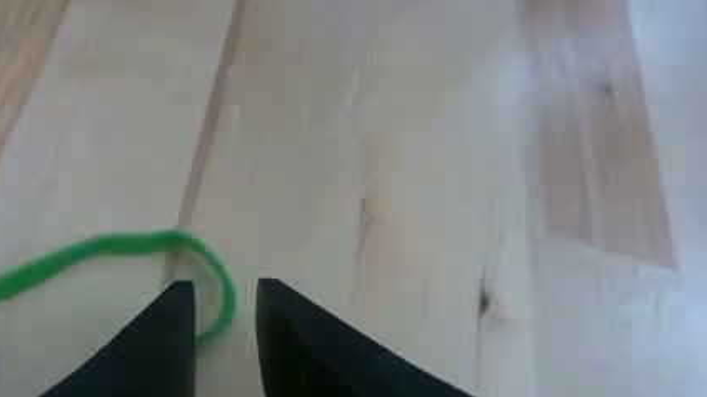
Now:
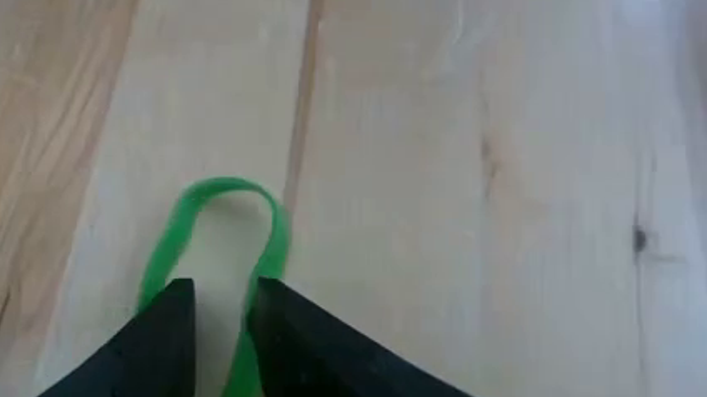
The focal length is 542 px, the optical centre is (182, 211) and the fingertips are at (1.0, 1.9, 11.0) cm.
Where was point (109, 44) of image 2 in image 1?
[24, 63]
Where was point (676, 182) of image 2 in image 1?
[516, 255]
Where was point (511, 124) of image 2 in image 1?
[386, 185]
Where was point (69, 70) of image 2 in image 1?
out of view
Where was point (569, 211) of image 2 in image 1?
[428, 268]
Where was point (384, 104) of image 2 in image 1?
[279, 152]
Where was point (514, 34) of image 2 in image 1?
[398, 109]
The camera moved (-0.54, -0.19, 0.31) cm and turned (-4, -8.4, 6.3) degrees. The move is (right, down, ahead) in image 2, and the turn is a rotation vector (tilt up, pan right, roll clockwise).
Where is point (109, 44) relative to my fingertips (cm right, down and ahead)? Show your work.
Match in image 1: (24, 63)
Lens distortion: small
With the camera's turn undone = (24, 63) rotated by (4, 8.4, -6.3) degrees = (88, 41)
Parallax in x = 88 − 109 = -21 px
Pixels from centre = 88 − 182 = -94 px
Depth = (focal length × move right − pixels from centre × move ahead) / parallax = (542 × (-0.54) − (-94) × 0.31) / (-21) = (-292.68 − (-29.14)) / (-21) = -263.54 / (-21) = 12.5 cm
Right of the camera = (x − centre x) × depth / focal length = (109 − 182) × 12.5 / 542 = -1.7 cm
Down from the camera = (y − centre y) × depth / focal length = (44 − 211) × 12.5 / 542 = -3.9 cm
From the fingertips = (right, down, depth) − fingertips = (-1.7, -3.9, 12.5) − (1.0, 1.9, 11.0) = (-2.7, -5.8, 1.5) cm
Would closing now pinch that exact spot? no
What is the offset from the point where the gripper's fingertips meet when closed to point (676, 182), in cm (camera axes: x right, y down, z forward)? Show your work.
Match in image 1: (516, 255)
Lens distortion: small
With the camera's turn undone = (516, 255) rotated by (4, 8.4, -6.3) degrees = (638, 174)
Parallax in x = 638 − 676 = -38 px
Pixels from centre = 638 − 182 = 456 px
Depth = (focal length × move right − pixels from centre × move ahead) / parallax = (542 × (-0.54) − 456 × 0.31) / (-38) = (-292.68 − 141.36) / (-38) = -434.04 / (-38) = 11.4 cm
Right of the camera = (x − centre x) × depth / focal length = (676 − 182) × 11.4 / 542 = 10.4 cm
Down from the camera = (y − centre y) × depth / focal length = (182 − 211) × 11.4 / 542 = -0.6 cm
From the fingertips = (right, down, depth) − fingertips = (10.4, -0.6, 11.4) − (1.0, 1.9, 11.0) = (9.4, -2.5, 0.4) cm
Would closing now pinch that exact spot? no
